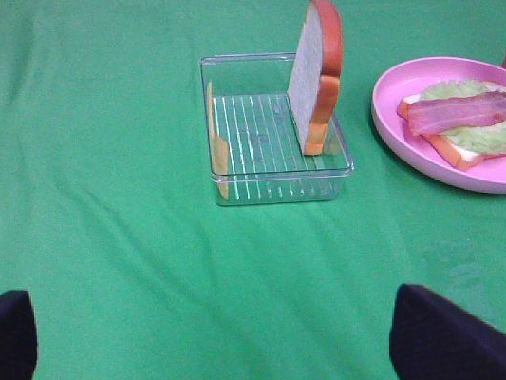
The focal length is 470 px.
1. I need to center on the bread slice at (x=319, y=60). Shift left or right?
right
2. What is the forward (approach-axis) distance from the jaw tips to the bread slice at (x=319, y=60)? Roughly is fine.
35 cm
